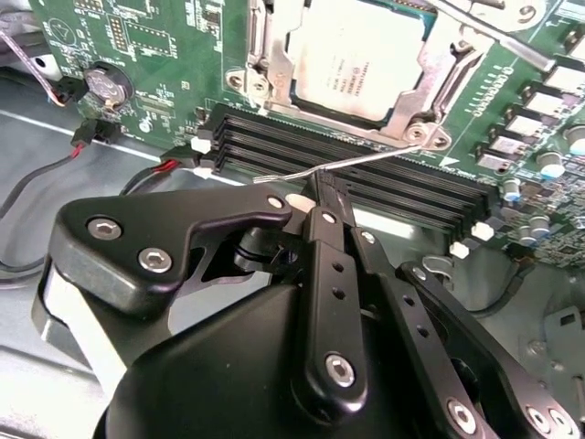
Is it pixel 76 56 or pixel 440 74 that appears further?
pixel 76 56

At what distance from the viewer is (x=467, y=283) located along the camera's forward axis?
19.7 cm

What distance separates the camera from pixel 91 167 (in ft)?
0.668

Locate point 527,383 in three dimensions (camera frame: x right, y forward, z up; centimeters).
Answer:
(5.7, 8.6, -4.0)

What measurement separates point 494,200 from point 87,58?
204 mm

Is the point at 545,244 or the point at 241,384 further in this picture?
the point at 545,244

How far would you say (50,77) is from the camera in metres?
0.209

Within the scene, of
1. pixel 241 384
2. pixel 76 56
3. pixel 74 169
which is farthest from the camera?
pixel 74 169

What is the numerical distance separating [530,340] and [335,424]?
0.552ft

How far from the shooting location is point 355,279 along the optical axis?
0.311ft

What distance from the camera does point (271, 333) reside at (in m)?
0.074

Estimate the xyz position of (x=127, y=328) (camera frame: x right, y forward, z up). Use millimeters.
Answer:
(-31, 68, -21)

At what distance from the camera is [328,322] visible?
0.243 ft

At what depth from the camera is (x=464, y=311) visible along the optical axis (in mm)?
110

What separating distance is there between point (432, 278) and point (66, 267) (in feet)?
0.347

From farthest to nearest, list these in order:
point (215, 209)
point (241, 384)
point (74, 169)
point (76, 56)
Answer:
point (74, 169)
point (76, 56)
point (215, 209)
point (241, 384)

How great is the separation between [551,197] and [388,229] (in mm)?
81

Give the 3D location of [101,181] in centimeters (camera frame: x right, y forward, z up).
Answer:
(-10.5, 20.0, 2.0)

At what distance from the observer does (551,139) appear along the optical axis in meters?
0.143

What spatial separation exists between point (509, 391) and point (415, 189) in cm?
11.2

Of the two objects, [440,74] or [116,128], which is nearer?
[440,74]

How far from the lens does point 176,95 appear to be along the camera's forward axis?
17.7 centimetres

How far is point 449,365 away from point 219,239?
0.209 feet
